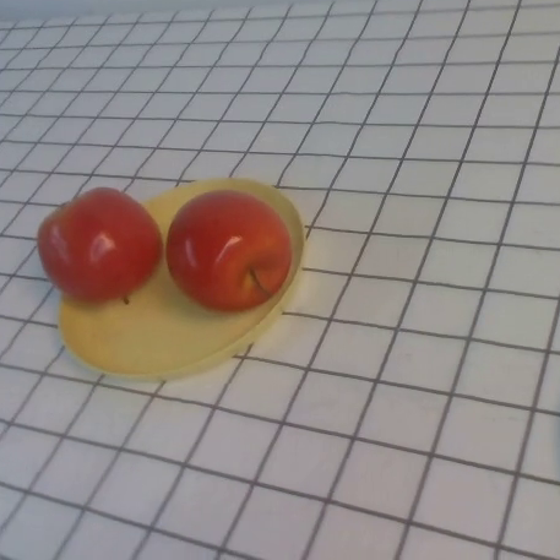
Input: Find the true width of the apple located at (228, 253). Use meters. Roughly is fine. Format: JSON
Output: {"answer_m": 0.08}
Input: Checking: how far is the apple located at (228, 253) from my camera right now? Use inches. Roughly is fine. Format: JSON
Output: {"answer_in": 19}
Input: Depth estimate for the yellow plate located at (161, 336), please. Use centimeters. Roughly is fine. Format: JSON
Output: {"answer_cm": 55}
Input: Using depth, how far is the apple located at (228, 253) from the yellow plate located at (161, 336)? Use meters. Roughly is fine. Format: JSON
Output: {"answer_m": 0.11}
